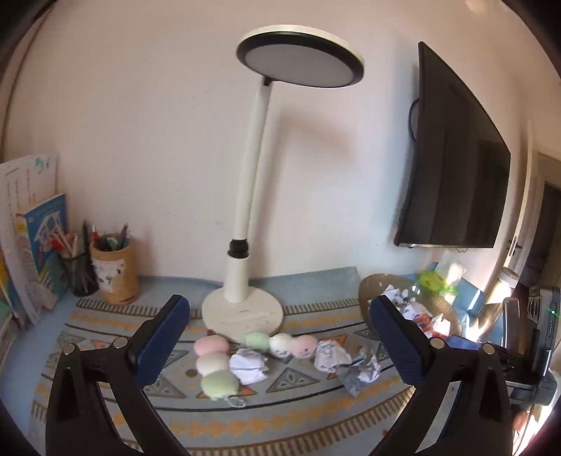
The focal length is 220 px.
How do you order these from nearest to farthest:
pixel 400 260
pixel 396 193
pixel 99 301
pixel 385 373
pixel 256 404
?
pixel 256 404, pixel 385 373, pixel 99 301, pixel 396 193, pixel 400 260

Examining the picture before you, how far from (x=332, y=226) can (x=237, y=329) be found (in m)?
0.319

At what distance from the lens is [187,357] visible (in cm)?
27.3

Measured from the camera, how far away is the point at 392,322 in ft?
0.258

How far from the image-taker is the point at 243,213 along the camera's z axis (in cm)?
35.8

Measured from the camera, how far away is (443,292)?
1.580 ft

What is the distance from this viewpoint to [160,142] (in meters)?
0.335

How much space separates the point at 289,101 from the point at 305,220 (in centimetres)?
26.0

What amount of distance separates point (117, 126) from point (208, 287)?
39.3 centimetres

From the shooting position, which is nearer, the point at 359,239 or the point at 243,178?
the point at 243,178

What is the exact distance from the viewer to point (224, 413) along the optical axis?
19.8 cm

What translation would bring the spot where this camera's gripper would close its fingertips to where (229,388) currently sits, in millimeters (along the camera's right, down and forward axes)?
(-60, 159, 86)

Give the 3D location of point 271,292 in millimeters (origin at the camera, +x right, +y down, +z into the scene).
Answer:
(-15, 131, 477)

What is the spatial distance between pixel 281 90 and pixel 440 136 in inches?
16.23

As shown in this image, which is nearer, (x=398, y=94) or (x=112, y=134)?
(x=112, y=134)

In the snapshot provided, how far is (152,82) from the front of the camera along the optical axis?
28.3cm

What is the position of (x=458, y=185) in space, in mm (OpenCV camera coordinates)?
(556, -149, 477)

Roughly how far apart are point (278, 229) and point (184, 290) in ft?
0.804

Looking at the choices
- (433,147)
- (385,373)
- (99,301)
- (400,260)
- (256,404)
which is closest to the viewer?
(256,404)

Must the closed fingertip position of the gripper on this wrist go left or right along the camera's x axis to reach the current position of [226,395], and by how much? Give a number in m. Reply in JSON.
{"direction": "left", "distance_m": 0.065}

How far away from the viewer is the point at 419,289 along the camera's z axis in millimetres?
463

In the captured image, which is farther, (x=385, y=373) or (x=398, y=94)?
(x=398, y=94)

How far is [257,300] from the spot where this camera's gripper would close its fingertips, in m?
0.309

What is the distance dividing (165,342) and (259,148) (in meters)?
0.309

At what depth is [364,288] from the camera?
42.5 centimetres

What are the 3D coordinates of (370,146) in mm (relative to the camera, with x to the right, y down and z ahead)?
(225, -213, 460)

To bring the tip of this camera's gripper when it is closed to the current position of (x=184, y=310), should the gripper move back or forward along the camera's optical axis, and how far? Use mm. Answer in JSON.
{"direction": "back", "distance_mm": 34}
